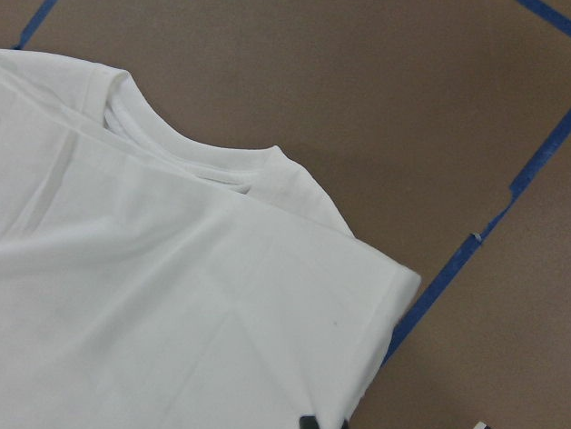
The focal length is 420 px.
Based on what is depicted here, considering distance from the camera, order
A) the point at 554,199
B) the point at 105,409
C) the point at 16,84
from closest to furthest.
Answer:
the point at 554,199 → the point at 105,409 → the point at 16,84

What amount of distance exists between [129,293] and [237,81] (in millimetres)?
191

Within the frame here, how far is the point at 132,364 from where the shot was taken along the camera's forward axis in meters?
0.331

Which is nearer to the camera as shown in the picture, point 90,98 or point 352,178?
point 352,178

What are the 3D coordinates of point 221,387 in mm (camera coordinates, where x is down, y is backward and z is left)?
(127, -308, 47)

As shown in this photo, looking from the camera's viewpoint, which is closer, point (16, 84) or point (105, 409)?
point (105, 409)

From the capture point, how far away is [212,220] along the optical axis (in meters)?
0.327

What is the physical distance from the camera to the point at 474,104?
309mm

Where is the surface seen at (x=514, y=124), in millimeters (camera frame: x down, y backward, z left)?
(-66, -304, -166)

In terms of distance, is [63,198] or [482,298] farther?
[63,198]

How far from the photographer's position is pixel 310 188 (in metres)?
0.319

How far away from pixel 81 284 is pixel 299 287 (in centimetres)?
17.7

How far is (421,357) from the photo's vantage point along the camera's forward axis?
30.5cm

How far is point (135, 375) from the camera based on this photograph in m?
0.329

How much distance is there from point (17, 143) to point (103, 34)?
117 millimetres

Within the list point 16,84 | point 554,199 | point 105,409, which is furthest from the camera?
point 16,84

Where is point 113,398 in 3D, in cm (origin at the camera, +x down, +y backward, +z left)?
(14.4, -33.0, 13.5)

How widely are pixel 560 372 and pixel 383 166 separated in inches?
7.46

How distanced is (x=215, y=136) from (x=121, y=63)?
10.5 cm

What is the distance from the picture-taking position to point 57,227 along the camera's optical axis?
0.343 m

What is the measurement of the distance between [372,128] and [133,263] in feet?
0.707

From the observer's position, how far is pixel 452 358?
302mm

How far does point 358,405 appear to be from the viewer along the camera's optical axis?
0.310 m
